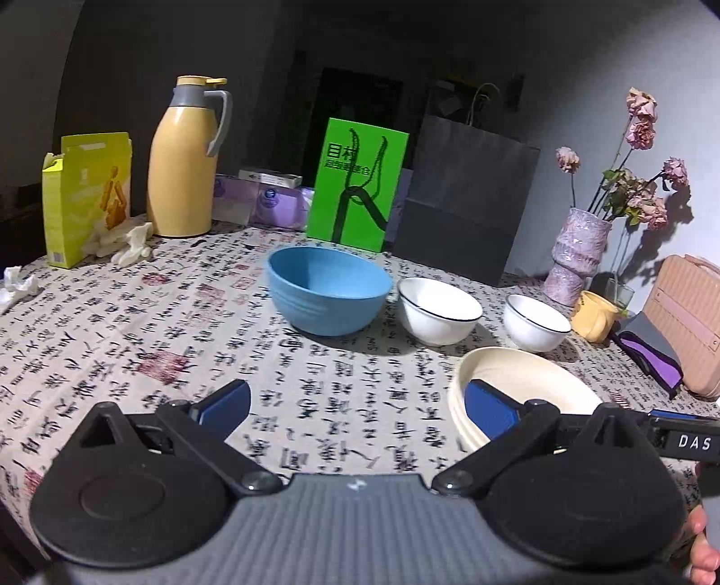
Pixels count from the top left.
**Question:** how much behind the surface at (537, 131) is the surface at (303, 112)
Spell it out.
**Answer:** Two hundred twenty-three centimetres

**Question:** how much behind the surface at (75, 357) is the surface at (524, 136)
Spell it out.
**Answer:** One hundred sixty-two centimetres

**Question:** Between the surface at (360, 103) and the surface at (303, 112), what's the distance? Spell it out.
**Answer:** Eighty-one centimetres

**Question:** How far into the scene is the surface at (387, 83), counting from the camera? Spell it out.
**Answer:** Three hundred ninety-six centimetres

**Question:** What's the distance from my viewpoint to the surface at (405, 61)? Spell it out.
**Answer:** Three hundred sixty-eight centimetres

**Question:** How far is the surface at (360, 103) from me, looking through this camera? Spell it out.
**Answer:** Four hundred nine centimetres

